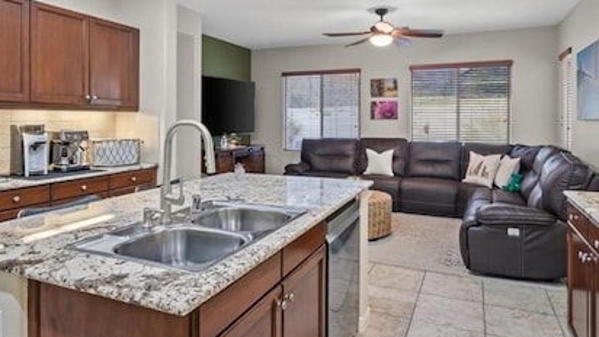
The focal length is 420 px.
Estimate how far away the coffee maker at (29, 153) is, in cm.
305.7
